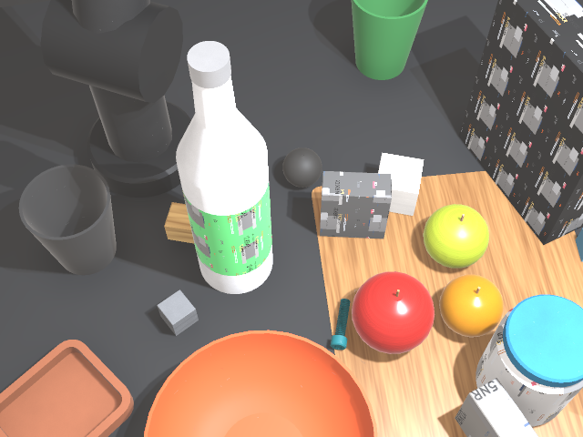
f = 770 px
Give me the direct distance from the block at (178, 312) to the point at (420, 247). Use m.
0.260

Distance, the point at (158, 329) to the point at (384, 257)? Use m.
0.241

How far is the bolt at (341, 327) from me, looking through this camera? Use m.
0.743

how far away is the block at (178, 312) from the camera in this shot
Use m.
0.737

